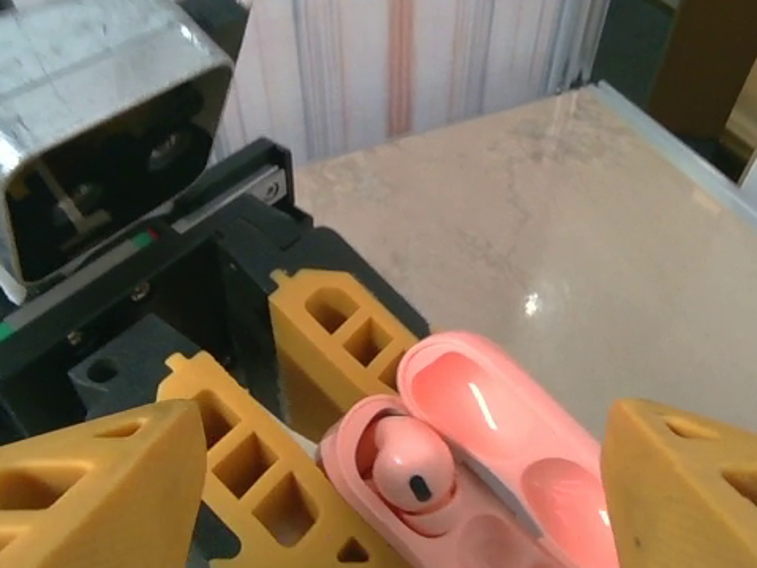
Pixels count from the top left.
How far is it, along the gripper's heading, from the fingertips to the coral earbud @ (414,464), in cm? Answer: 1.1
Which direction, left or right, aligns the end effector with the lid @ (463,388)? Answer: right
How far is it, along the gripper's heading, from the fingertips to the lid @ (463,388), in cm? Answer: 2.3
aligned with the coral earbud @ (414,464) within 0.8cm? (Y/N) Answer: N
